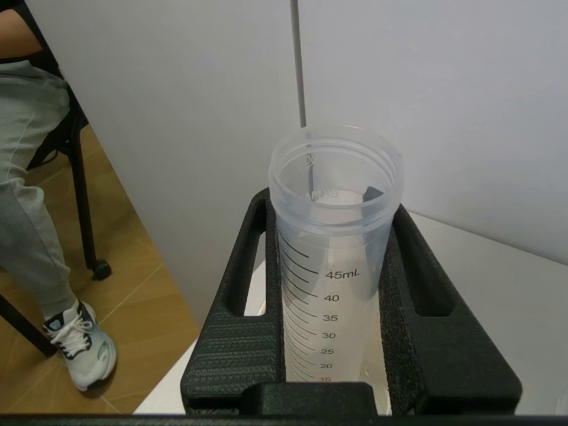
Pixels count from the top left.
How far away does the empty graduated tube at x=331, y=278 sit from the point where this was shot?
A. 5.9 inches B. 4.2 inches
B
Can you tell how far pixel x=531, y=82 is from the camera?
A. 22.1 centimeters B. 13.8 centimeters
A
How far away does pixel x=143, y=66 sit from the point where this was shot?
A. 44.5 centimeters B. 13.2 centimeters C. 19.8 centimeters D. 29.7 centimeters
A
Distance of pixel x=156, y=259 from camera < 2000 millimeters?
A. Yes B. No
A
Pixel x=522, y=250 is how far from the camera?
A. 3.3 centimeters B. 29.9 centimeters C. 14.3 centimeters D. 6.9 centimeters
B
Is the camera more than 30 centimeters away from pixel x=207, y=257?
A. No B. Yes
B
